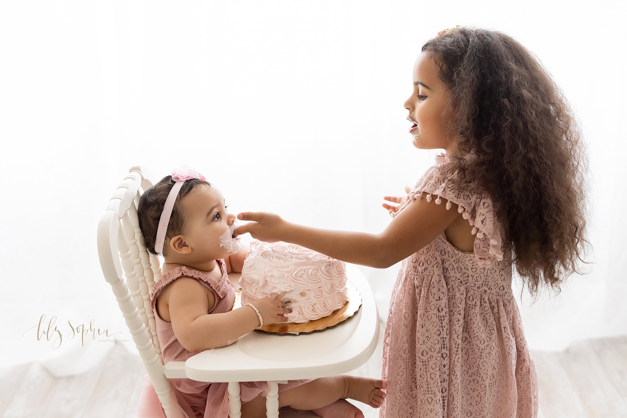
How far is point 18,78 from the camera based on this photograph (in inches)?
67.7

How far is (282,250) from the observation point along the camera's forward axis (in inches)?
40.1

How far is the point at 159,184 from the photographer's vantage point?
105 cm

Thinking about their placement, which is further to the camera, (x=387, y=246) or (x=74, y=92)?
(x=74, y=92)

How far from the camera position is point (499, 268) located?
1083mm

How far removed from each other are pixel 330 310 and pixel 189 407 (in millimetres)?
337

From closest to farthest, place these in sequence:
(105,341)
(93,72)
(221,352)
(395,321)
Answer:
(221,352), (395,321), (93,72), (105,341)

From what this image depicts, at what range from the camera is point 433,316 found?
1.07 m

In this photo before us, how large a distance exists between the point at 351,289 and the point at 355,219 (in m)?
0.91

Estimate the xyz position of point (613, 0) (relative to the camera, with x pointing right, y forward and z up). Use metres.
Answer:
(1.00, 1.74, 0.70)

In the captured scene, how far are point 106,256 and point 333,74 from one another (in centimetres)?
120

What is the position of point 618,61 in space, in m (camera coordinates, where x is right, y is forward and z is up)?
(1.05, 1.79, 0.51)

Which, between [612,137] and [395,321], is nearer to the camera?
[395,321]

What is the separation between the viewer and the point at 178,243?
1.04m

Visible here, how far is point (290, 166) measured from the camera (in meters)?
1.92

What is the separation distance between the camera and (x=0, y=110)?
1.74 m

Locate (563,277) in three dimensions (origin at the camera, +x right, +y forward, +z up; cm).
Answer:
(89, 185, -24)

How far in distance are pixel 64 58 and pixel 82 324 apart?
38.4 inches

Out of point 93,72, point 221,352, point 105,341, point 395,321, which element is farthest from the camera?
point 105,341

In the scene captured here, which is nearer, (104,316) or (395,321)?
(395,321)

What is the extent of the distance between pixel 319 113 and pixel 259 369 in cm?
116

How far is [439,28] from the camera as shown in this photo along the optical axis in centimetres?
173

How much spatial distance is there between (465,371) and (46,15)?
162 cm
